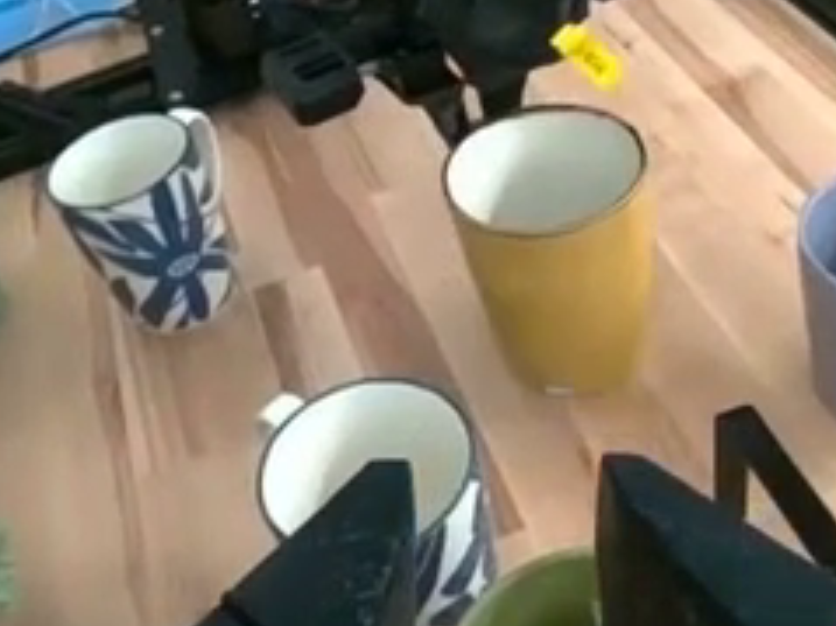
Looking from the camera, on which side of the white mug @ (383,417) would you fail to find the handle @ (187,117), right or left?

right

If this photo were rotated 90 degrees clockwise, would the blue-patterned mug @ (134,183) be below or above the white mug @ (383,417)?

above

Reading the image from its left edge, does the handle come later than the mustard-yellow mug @ (543,173)?

no

